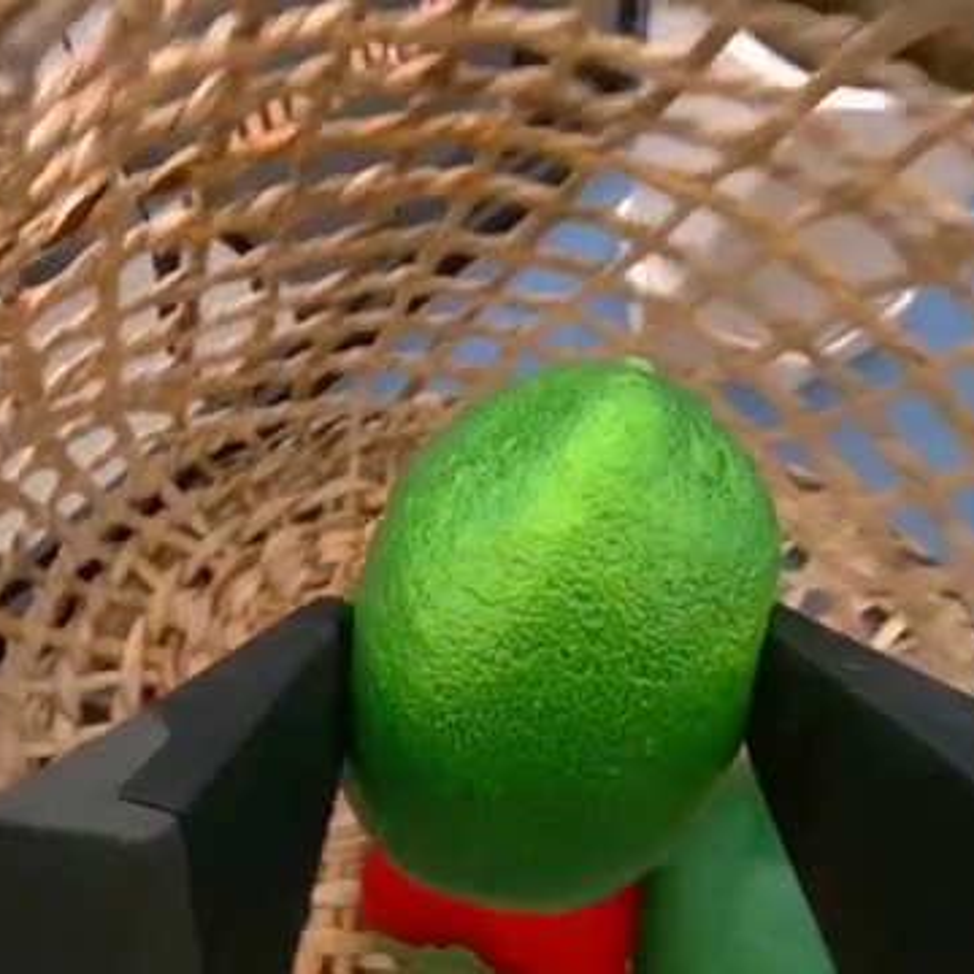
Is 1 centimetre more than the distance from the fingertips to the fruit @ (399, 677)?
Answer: no
